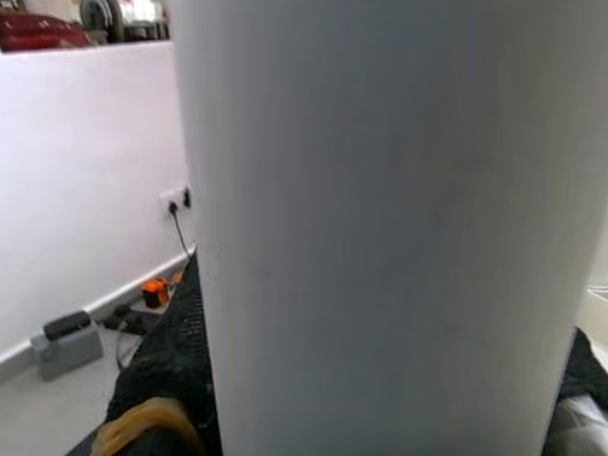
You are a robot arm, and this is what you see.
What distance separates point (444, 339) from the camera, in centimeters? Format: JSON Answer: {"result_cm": 5.6}
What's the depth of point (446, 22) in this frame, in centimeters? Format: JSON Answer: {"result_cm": 5.0}
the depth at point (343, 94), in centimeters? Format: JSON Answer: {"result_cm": 5.2}
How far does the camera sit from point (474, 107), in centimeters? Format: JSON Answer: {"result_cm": 5.2}
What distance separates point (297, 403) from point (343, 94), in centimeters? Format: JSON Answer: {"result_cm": 3.6}
